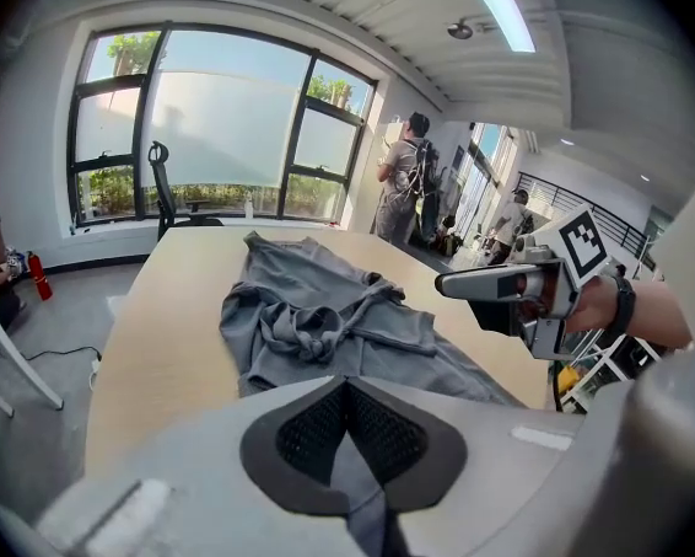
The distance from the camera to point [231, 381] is 19cm.
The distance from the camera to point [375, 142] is 201cm.
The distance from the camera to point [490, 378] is 28cm.
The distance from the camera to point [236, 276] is 38cm.
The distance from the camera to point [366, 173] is 219cm.
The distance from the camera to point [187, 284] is 31cm.
